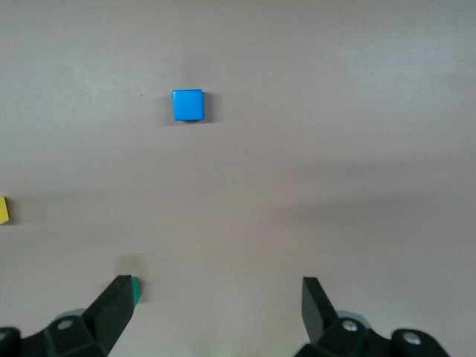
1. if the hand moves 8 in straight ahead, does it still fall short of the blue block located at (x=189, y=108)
Yes
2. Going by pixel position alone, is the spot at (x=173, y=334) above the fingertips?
No
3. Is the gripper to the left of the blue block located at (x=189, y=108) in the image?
No
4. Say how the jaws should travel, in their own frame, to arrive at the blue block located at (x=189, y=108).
Left 2.8 in / up 5.6 in / forward 13.2 in
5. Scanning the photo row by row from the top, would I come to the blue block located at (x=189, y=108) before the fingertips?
Yes
